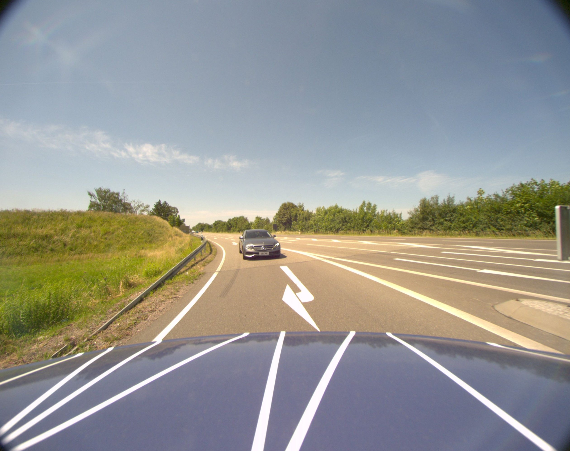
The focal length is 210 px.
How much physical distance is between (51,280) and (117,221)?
1016 inches

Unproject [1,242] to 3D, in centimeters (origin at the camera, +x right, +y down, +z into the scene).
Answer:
(-3321, 196, 2383)

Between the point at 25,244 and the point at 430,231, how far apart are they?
1908 inches

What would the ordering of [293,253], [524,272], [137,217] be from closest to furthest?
[524,272]
[293,253]
[137,217]

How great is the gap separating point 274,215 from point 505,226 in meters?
54.1

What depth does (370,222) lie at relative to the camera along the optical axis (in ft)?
112

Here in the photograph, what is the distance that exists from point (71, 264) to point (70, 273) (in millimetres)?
8630

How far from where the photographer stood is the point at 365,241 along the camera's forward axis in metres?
20.2

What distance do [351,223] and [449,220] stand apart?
15.3 metres

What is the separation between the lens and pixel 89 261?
84.0 feet

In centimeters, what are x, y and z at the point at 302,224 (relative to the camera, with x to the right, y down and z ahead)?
(444, -20, 5136)

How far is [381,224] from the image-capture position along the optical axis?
107 ft

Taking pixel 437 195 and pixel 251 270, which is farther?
pixel 437 195

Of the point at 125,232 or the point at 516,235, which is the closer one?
the point at 516,235

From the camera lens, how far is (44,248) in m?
25.4

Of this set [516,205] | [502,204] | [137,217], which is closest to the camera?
[516,205]

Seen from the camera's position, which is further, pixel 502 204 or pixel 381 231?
pixel 381 231

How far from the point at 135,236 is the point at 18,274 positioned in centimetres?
1889

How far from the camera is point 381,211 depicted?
33.0 metres

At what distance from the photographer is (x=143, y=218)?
43079 mm

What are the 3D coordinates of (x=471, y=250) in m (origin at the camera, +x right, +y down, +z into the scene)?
(10.11, 1.37, 11.22)

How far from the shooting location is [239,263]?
386 inches

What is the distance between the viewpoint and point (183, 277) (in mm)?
7173
